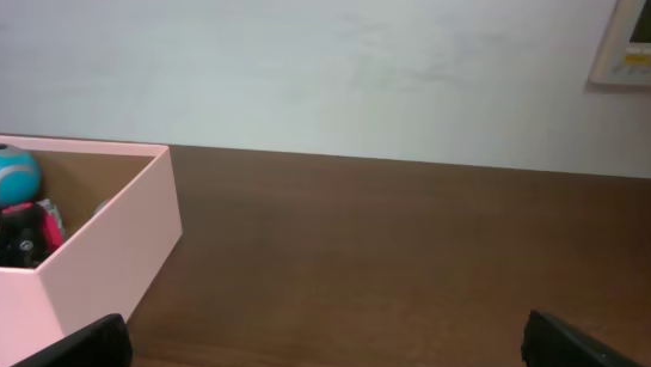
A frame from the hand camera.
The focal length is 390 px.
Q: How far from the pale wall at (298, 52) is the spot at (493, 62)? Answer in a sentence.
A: Measured in 3D, the distance from the spot at (493, 62) to the pale wall at (298, 52) is 0.276 m.
